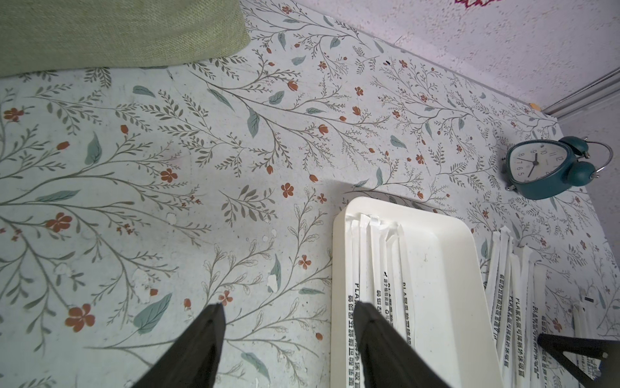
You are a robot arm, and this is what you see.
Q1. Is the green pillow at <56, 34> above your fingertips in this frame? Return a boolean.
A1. True

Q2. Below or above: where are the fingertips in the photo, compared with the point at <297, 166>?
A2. Below

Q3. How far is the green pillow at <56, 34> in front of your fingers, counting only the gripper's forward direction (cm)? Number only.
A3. 13.2

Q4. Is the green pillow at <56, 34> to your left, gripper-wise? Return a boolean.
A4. True

